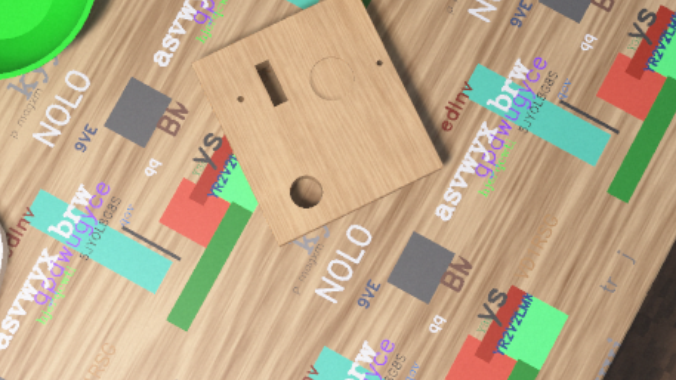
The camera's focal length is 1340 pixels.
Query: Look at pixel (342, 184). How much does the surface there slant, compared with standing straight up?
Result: Approximately 90 deg
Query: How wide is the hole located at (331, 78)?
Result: Approximately 35 mm
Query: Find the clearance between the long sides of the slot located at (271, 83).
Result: Approximately 12 mm
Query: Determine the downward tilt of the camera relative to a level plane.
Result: Approximately 84 deg
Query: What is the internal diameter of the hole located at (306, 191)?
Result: Approximately 26 mm
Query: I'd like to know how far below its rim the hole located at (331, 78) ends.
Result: Approximately 4 mm
